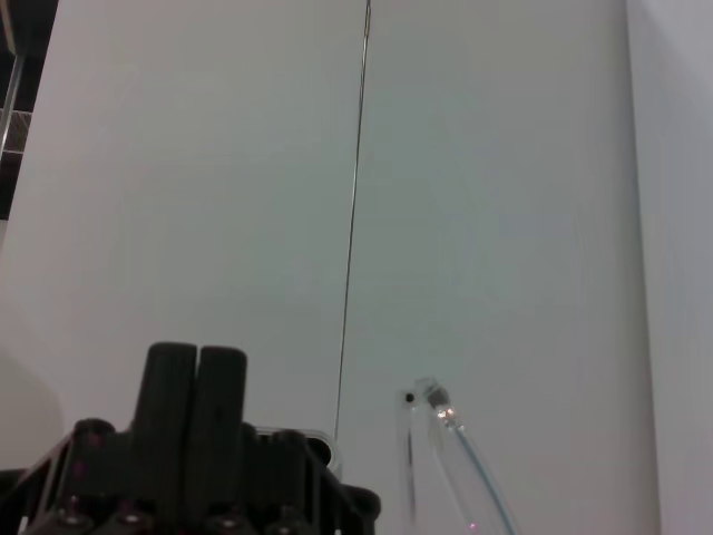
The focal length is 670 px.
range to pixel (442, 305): 67.1 centimetres
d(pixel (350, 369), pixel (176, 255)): 19.7 centimetres
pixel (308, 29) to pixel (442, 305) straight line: 32.7 centimetres
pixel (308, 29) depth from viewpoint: 72.3 centimetres
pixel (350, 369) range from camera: 64.0 centimetres
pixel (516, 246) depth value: 69.9 centimetres
